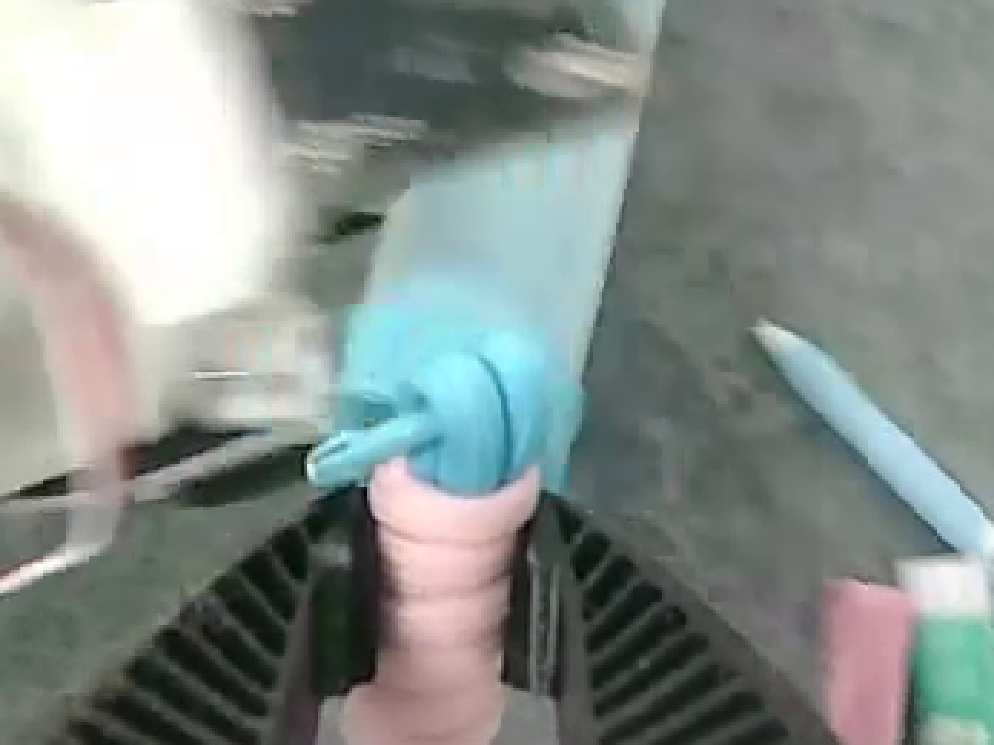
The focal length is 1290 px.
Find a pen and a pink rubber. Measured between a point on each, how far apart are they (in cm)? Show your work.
Pen: pixel (992, 528), depth ≈ 29.9 cm
Pink rubber: pixel (866, 683), depth ≈ 27.8 cm
Difference across the image ≈ 4.6 cm
Depth difference = 29.9 - 27.8 = 2.1 cm
Total distance = √(difference across the image² + depth difference²) = √(4.6² + 2.1²) = 5.1 cm
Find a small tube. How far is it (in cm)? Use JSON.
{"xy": [963, 743], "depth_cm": 27.8}
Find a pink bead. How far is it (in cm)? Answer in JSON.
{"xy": [439, 628], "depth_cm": 12.7}
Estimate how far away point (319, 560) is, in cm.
11.8
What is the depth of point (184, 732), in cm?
9.3
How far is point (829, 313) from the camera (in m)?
0.311
